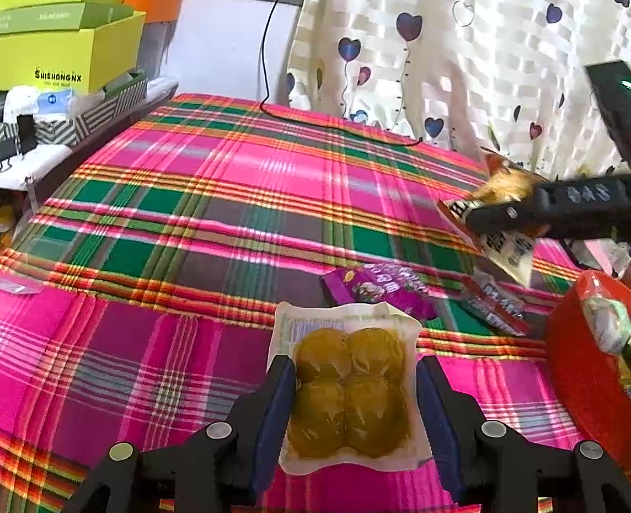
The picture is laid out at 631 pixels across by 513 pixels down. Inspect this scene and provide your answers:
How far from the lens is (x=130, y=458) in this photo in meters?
0.062

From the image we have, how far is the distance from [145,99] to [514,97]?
758 millimetres

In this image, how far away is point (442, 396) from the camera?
0.283 ft

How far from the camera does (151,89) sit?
56.5cm

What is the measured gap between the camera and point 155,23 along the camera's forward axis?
1.637ft

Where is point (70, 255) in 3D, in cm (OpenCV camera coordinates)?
(-18.7, -0.5, 20.9)

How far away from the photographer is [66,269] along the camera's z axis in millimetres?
198

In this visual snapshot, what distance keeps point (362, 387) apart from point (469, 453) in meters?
0.049

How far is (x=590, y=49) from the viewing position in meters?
0.490

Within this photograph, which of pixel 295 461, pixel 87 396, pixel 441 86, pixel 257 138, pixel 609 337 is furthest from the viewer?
pixel 441 86

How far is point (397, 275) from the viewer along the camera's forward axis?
0.725 feet

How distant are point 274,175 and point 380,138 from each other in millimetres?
278

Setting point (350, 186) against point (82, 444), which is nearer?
point (82, 444)

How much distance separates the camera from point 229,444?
2.80 inches

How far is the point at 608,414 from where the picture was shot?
0.156 meters

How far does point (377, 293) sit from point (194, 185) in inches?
8.27

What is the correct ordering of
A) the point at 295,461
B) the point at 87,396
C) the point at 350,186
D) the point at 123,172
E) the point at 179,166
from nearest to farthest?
the point at 295,461 < the point at 87,396 < the point at 123,172 < the point at 179,166 < the point at 350,186

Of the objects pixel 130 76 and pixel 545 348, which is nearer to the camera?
pixel 545 348

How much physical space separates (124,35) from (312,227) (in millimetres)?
412

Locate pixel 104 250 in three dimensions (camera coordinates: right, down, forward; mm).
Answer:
(-161, -7, 221)

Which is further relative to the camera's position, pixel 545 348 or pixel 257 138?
pixel 257 138

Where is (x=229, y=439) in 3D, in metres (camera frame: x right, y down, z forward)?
(-0.022, 0.044, 0.072)

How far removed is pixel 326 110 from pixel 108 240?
0.521 m
